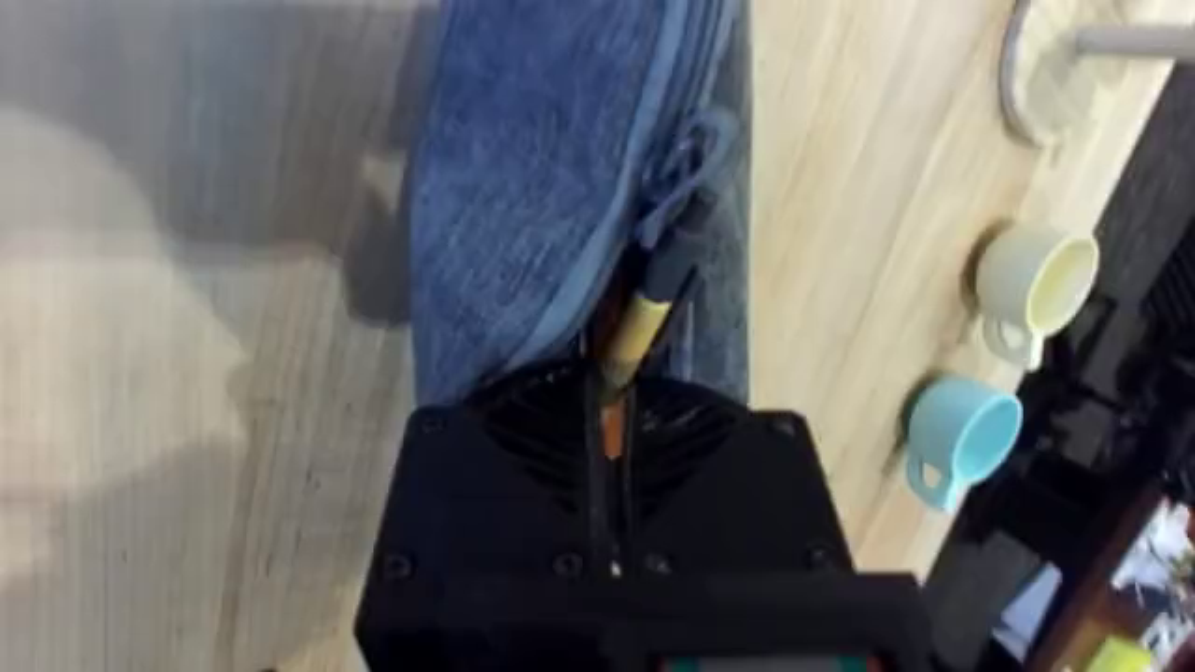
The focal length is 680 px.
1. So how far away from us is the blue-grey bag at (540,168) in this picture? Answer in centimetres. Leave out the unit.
17.5
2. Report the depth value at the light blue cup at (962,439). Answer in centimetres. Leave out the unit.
36.3
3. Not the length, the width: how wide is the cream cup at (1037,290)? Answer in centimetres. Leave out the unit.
6.4
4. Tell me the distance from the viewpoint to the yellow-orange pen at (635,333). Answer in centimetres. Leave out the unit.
17.7
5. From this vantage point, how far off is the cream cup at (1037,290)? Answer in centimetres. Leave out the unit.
37.4
